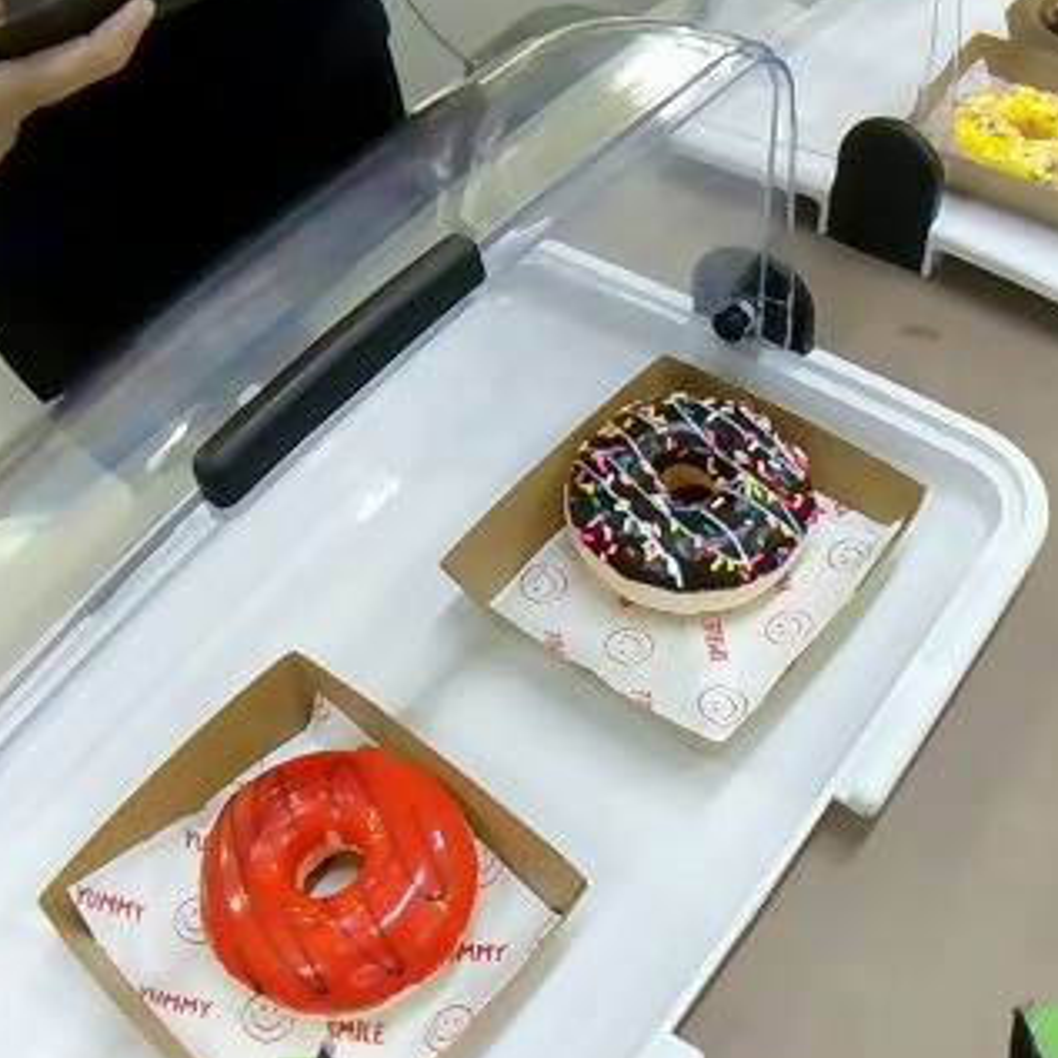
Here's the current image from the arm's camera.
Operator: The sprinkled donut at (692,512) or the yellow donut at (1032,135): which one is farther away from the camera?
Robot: the yellow donut
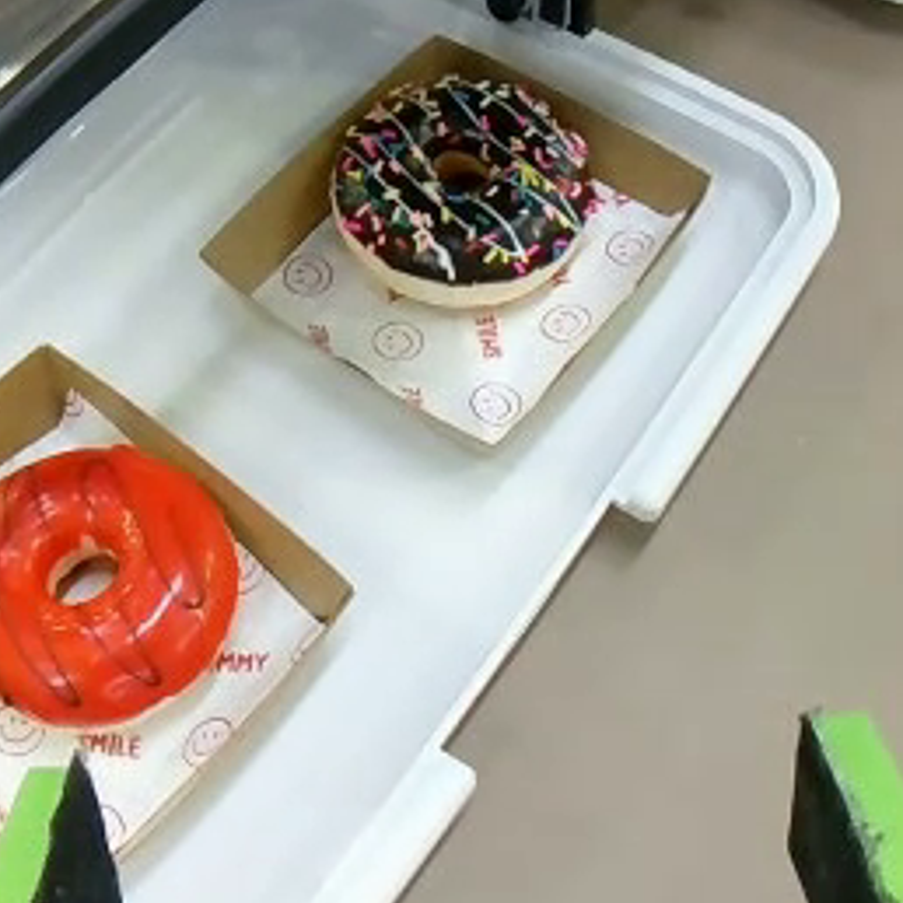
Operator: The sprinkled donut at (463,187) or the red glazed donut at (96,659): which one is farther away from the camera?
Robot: the sprinkled donut
